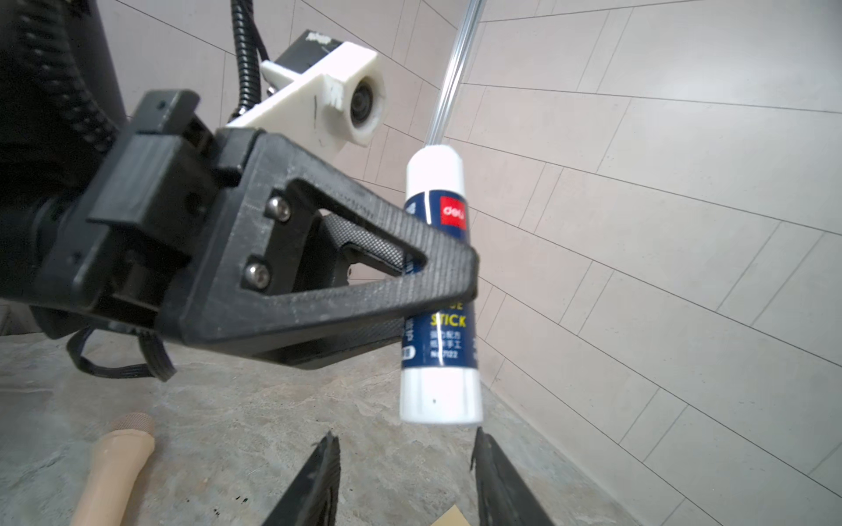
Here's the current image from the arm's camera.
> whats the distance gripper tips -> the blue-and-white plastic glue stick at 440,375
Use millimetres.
Estimated at 29 mm.
